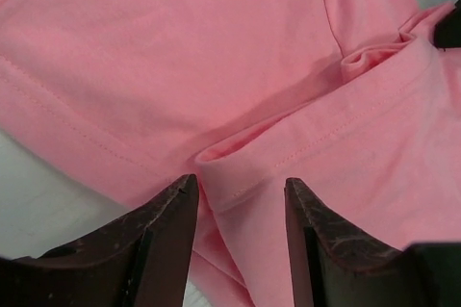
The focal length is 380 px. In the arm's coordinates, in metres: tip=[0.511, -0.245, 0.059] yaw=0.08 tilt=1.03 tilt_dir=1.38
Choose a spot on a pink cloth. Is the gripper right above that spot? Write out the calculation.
Pink cloth: pixel (244, 48)
Where the gripper would land: (232, 185)
Offset right in the picture ≈ 0.011 m
Offset up in the picture ≈ 0.065 m
Picture right, in the arm's axes = (cos(yaw), sin(yaw)) = (cos(0.08), sin(0.08)) = (0.997, 0.080)
Picture up, in the arm's axes = (-sin(yaw), cos(yaw)) = (-0.080, 0.997)
Move = offset right × picture right + offset up × picture up = 0.011 × (0.997, 0.080) + 0.065 × (-0.080, 0.997) = (0.006, 0.066) m
Goal = tip + move = (0.511, -0.245) + (0.006, 0.066) = (0.517, -0.179) m
Distance to move = √(0.006² + 0.066²) = 0.066 m
Lined up (within 0.02 m)? 0.066 ≥ 0.02, so no
